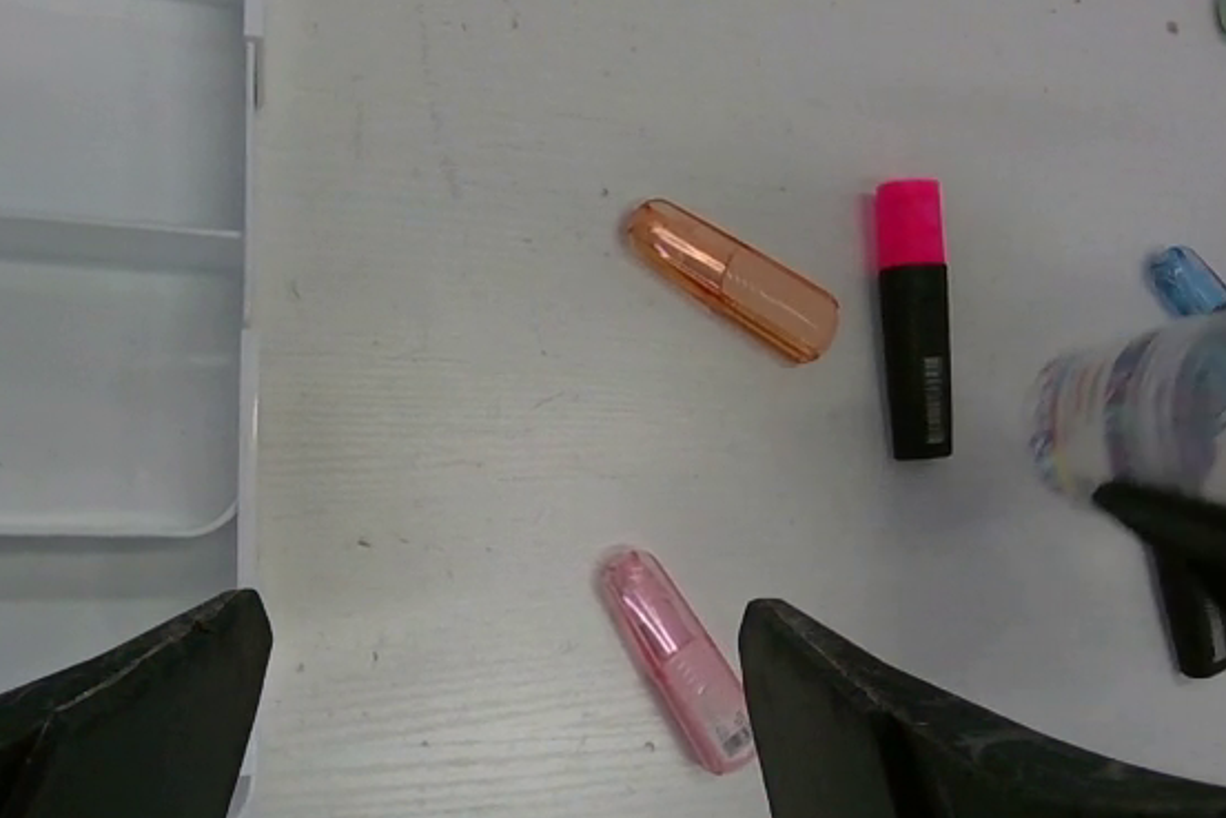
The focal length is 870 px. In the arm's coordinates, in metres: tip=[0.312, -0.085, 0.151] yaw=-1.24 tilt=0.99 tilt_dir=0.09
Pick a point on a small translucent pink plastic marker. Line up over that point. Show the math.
Small translucent pink plastic marker: pixel (703, 692)
Where the gripper would land: (375, 597)
Offset right in the picture ≈ 0.109 m
Offset up in the picture ≈ -0.033 m
Picture right, in the arm's axes = (cos(yaw), sin(yaw)) = (cos(-1.24), sin(-1.24)) = (0.325, -0.946)
Picture up, in the arm's axes = (-sin(yaw), cos(yaw)) = (0.946, 0.325)
Move = offset right * picture right + offset up * picture up = 0.109 * (0.325, -0.946) + (-0.033) * (0.946, 0.325) = (0.004, -0.114) m
New position = tip + move = (0.312, -0.085) + (0.004, -0.114) = (0.316, -0.199) m
Distance to move = sqrt(0.004^2 + (-0.114)^2) = 0.114 m
Lined up before the move (within 0.02 m)? 0.114 >= 0.02, so no
